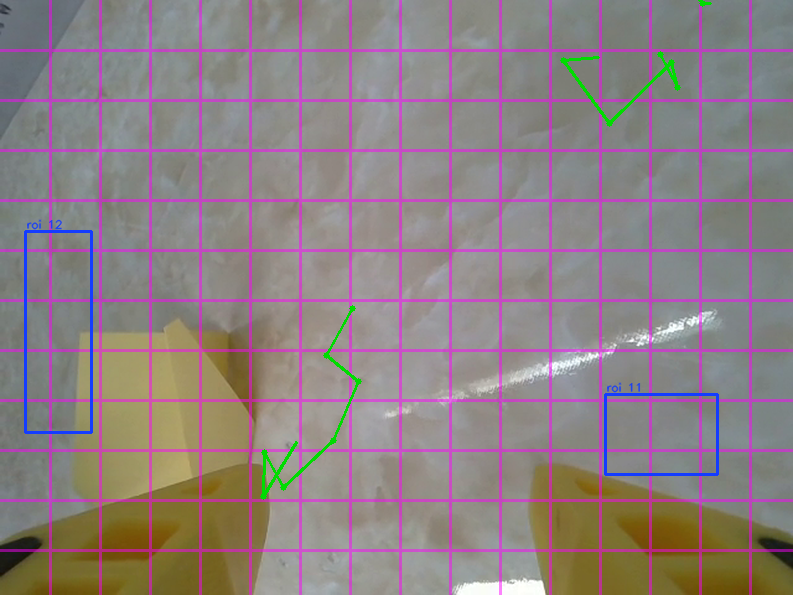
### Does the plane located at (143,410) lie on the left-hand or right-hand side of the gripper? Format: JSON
{"value": "left"}

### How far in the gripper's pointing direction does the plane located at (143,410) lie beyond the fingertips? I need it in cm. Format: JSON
{"value_cm": 16.5}

